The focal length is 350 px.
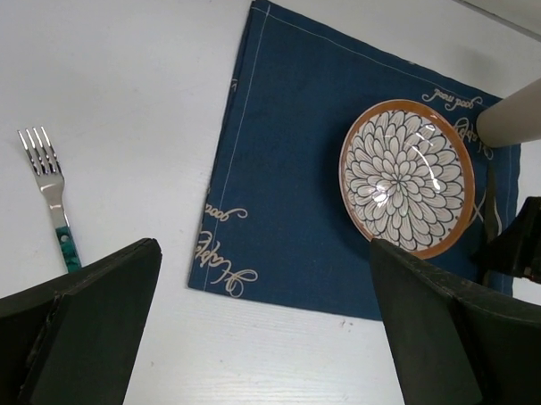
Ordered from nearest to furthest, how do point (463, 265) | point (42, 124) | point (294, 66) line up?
point (42, 124), point (294, 66), point (463, 265)

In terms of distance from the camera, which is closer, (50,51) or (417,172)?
(50,51)

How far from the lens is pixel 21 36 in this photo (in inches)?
14.22

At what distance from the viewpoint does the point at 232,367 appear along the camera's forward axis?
377 mm

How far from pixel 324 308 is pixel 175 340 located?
173 mm

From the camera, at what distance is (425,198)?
0.470 meters

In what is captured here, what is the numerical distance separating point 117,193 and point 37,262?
0.098m

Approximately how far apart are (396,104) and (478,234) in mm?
226

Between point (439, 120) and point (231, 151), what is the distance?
0.287 metres

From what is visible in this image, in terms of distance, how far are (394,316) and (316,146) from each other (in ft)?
1.117

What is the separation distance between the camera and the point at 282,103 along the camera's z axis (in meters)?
0.435

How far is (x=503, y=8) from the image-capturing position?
574 millimetres

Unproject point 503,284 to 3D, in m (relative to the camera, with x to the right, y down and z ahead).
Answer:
(0.341, 0.119, 0.497)

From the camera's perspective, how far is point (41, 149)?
349mm

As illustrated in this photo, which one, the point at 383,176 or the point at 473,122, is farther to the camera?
the point at 473,122

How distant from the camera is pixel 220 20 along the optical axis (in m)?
0.427

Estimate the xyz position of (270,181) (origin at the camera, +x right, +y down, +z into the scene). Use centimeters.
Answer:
(0.1, -2.5, 41.7)

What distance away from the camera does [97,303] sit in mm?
99

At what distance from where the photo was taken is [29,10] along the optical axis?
367 mm

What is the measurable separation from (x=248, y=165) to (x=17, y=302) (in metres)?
0.339

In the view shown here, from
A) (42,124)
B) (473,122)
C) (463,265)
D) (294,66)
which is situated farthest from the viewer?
(473,122)

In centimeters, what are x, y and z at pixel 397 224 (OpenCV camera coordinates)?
(16.6, 2.9, 45.1)

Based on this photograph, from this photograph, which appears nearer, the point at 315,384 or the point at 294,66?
the point at 315,384
